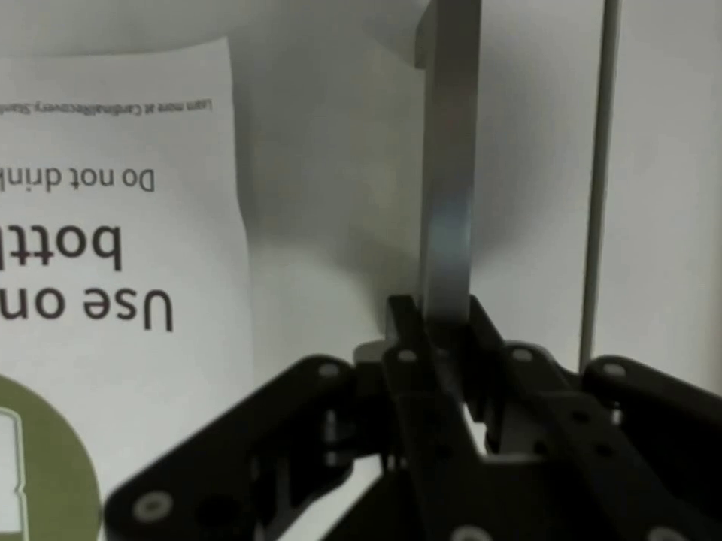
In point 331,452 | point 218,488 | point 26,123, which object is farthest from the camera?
point 26,123

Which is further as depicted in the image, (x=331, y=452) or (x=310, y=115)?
(x=310, y=115)

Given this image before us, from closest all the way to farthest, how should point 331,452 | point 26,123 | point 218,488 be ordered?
1. point 218,488
2. point 331,452
3. point 26,123

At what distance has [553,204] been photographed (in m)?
0.184

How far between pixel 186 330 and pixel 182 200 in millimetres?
42

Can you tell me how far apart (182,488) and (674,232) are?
0.563 feet

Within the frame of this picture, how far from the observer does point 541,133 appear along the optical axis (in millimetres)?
180

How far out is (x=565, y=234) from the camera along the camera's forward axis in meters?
0.186

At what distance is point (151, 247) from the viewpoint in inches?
6.83

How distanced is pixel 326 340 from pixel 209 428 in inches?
3.39

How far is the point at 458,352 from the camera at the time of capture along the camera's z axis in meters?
0.149

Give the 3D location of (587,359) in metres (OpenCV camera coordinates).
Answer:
(0.076, 0.030, 0.191)

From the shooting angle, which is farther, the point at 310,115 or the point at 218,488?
the point at 310,115

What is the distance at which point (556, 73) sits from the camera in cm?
17.8

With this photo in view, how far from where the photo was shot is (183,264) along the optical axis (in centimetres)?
17.5

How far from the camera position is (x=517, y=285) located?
186mm

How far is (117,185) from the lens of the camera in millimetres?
170

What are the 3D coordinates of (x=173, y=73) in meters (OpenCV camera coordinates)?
(-0.058, -0.061, 0.167)

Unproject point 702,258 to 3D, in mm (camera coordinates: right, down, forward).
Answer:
(112, -4, 188)

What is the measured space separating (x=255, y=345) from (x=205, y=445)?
88 millimetres

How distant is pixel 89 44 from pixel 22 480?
14.5 cm
